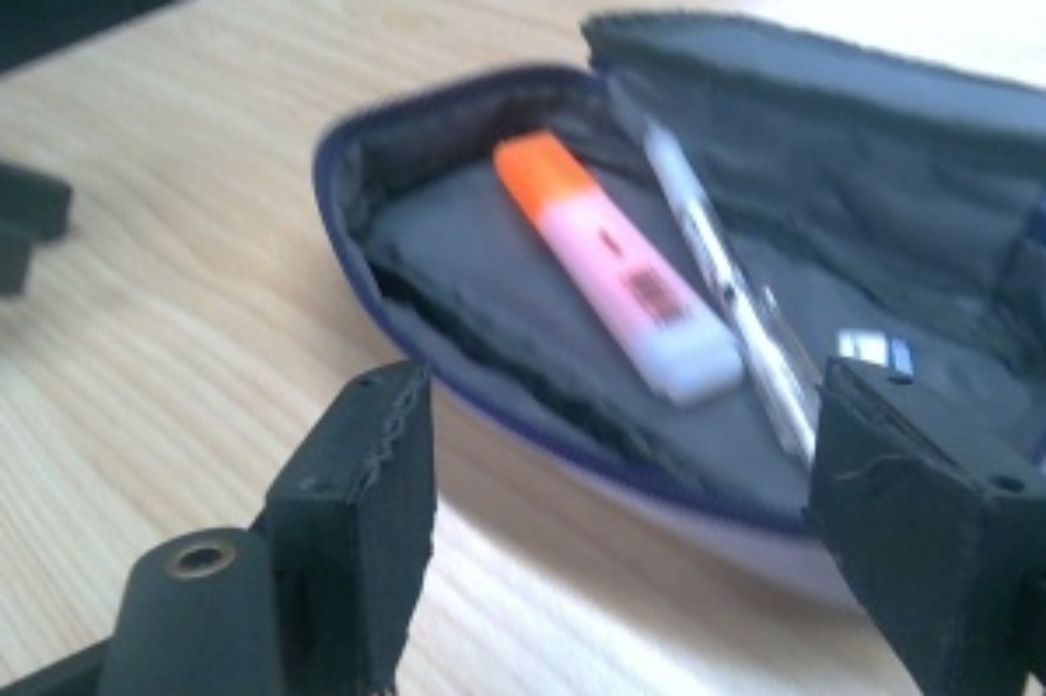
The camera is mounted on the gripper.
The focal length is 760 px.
required jaw opening for the highlighter: 2.3 centimeters
